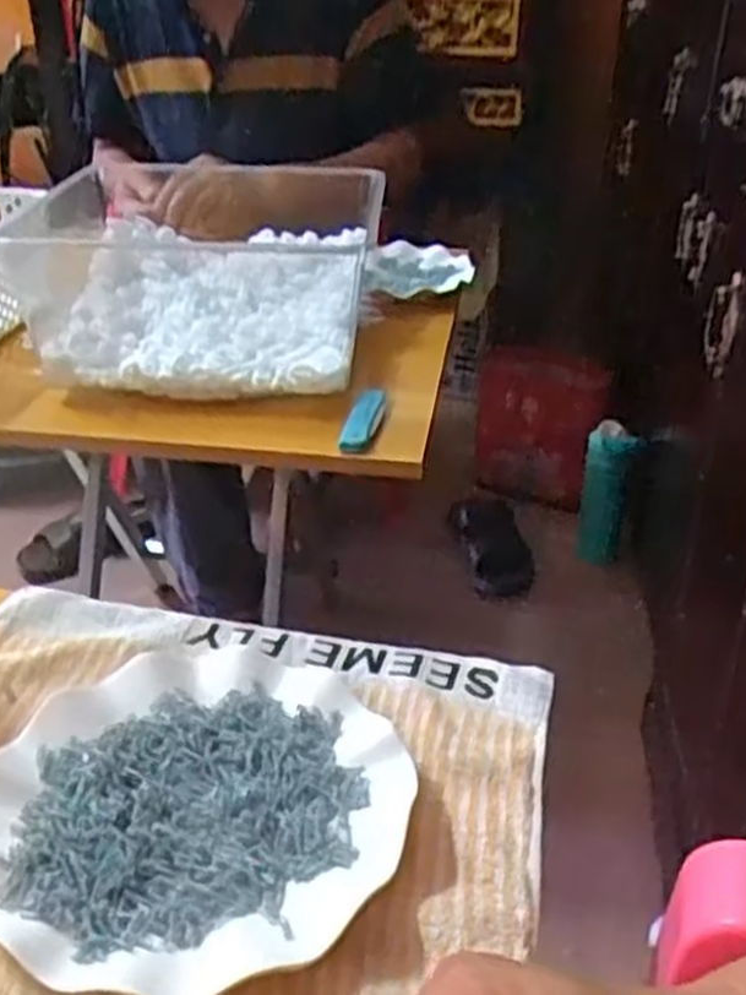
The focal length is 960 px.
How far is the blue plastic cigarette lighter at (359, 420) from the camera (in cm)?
77.2
